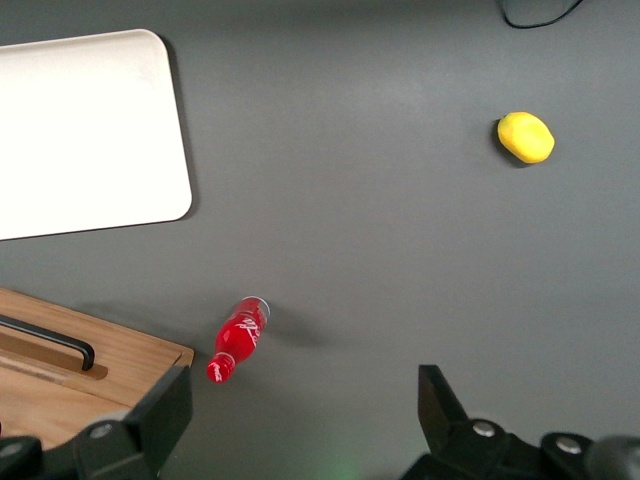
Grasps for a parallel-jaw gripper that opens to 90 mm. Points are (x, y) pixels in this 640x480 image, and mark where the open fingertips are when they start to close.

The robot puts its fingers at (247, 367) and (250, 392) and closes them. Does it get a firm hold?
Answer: No

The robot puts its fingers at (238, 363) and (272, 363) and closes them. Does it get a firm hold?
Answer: No

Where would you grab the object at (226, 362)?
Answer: [[206, 358], [243, 363]]

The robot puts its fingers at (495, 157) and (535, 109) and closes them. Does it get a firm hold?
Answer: Yes

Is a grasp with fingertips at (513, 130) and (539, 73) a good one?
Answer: No

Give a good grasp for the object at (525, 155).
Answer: [[518, 108], [519, 167]]

